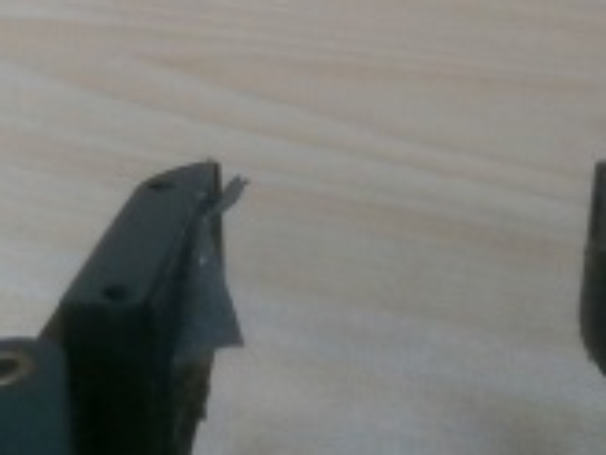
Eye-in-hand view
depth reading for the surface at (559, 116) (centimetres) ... 16.4
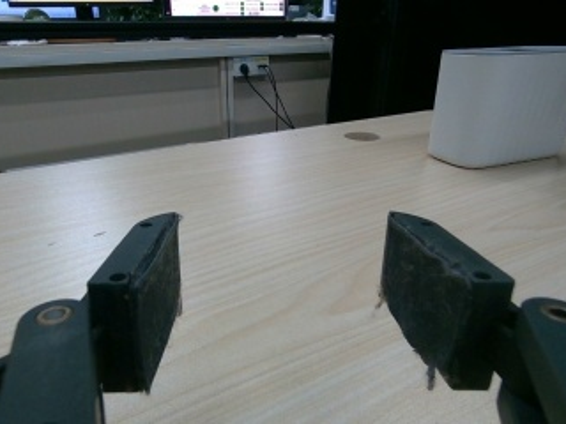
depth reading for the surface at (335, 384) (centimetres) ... 16.1
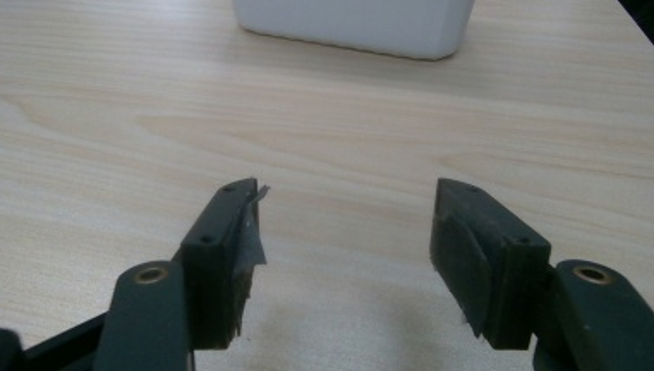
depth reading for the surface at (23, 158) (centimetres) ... 16.7
